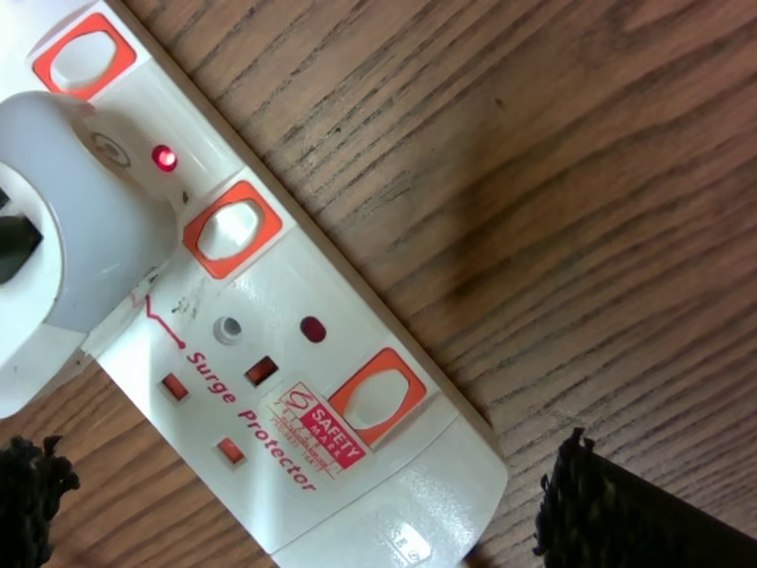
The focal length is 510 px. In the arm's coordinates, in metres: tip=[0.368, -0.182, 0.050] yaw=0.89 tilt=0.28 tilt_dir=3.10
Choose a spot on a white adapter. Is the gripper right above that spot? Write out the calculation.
White adapter: pixel (19, 284)
Where the gripper would land: (326, 397)
Gap right in the image ≈ -0.054 m
Gap up in the image ≈ 0.033 m
Image right, in the arm's axes = (cos(yaw), sin(yaw)) = (cos(0.89), sin(0.89)) = (0.629, 0.777)
Image up, in the arm's axes = (-sin(yaw), cos(yaw)) = (-0.777, 0.629)
Move = gap right * image right + gap up * image up = -0.054 * (0.629, 0.777) + 0.033 * (-0.777, 0.629) = (-0.060, -0.021) m
Target = tip + move = (0.368, -0.182) + (-0.060, -0.021) = (0.308, -0.203) m
Distance to move = sqrt((-0.060)^2 + (-0.021)^2) = 0.064 m
Lined up (within 0.02 m)? 0.064 >= 0.02, so no
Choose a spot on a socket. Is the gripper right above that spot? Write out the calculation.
Socket: pixel (278, 379)
Where the gripper would land: (326, 397)
Gap right in the image ≈ -0.012 m
Gap up in the image ≈ 0.003 m
Image right, in the arm's axes = (cos(yaw), sin(yaw)) = (cos(0.89), sin(0.89)) = (0.629, 0.777)
Image up, in the arm's axes = (-sin(yaw), cos(yaw)) = (-0.777, 0.629)
Move = gap right * image right + gap up * image up = -0.012 * (0.629, 0.777) + 0.003 * (-0.777, 0.629) = (-0.010, -0.007) m
Target = tip + move = (0.368, -0.182) + (-0.010, -0.007) = (0.358, -0.189) m
Distance to move = sqrt((-0.010)^2 + (-0.007)^2) = 0.012 m
Lined up (within 0.02 m)? 0.012 < 0.02, so yes
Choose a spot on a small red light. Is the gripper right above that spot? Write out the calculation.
Small red light: pixel (166, 158)
Where the gripper would land: (326, 397)
Gap right in the image ≈ -0.040 m
Gap up in the image ≈ 0.057 m
Image right, in the arm's axes = (cos(yaw), sin(yaw)) = (cos(0.89), sin(0.89)) = (0.629, 0.777)
Image up, in the arm's axes = (-sin(yaw), cos(yaw)) = (-0.777, 0.629)
Move = gap right * image right + gap up * image up = -0.040 * (0.629, 0.777) + 0.057 * (-0.777, 0.629) = (-0.069, 0.005) m
Target = tip + move = (0.368, -0.182) + (-0.069, 0.005) = (0.299, -0.177) m
Distance to move = sqrt((-0.069)^2 + 0.005^2) = 0.069 m
Lined up (within 0.02 m)? 0.069 >= 0.02, so no
